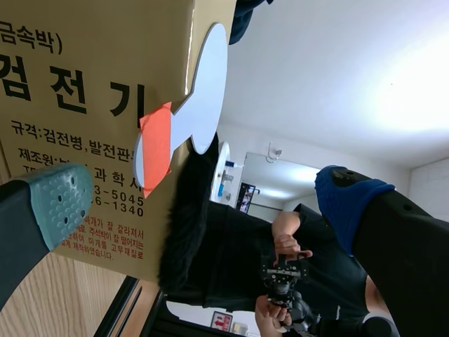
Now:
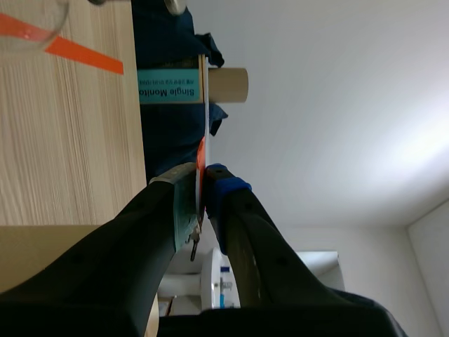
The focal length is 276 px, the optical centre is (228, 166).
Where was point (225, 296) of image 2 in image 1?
[224, 186]
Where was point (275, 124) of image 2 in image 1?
[325, 21]
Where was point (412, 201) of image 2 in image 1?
[430, 145]
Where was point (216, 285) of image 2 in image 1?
[219, 175]
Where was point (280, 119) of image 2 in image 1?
[332, 17]
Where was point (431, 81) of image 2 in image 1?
out of view
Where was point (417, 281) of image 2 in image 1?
hidden
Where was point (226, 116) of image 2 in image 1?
out of view
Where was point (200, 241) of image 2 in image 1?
hidden
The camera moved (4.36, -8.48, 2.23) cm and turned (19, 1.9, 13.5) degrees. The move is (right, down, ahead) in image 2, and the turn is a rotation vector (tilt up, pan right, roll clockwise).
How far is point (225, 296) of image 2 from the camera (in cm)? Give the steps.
Same point in image 1: (224, 186)
Lens distortion: small
Without the rotation = (224, 186) rotated by (-19, -1.9, -13.5) degrees = (231, 285)
Disparity in y = 285 - 296 = -11 px
Pixels from centre = 285 - 166 = 119 px
Depth = (focal length * move down - pixels from centre * move ahead) / disparity = (276 * (-8.48) - 119 * 2.23) / (-11) = (-2340.48 - 265.37) / (-11) = -2605.85 / (-11) = 236.9 cm
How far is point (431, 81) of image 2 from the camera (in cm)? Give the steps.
Same point in image 1: out of view, so can't triangulate
Depth ~ 108.3 cm
